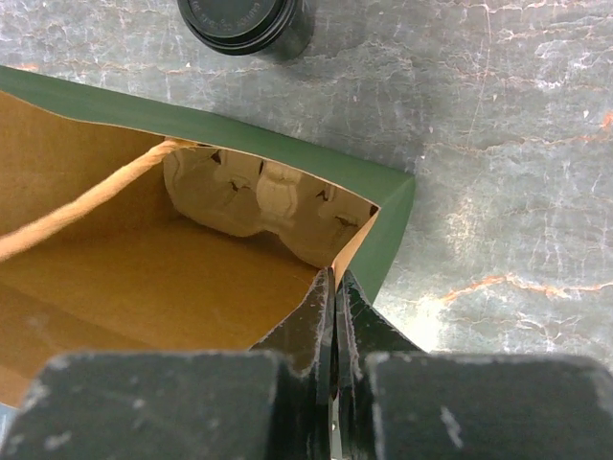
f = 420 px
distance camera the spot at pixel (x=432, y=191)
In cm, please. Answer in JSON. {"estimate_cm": 36.0}
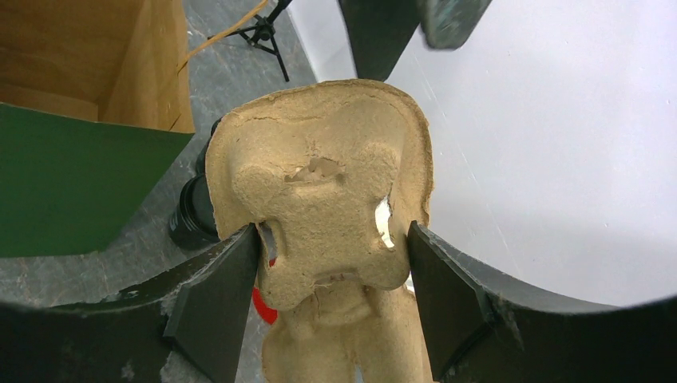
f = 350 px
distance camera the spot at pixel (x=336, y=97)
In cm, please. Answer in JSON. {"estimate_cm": 14.5}
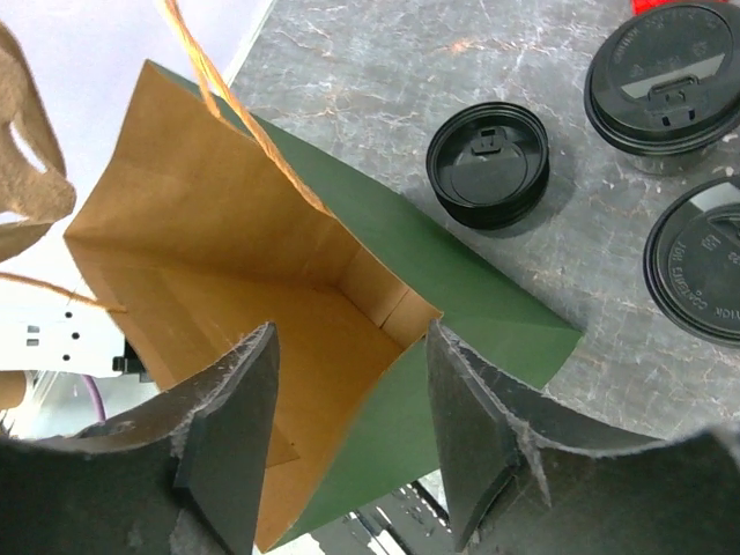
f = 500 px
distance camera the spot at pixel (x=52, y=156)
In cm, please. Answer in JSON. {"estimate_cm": 18.3}
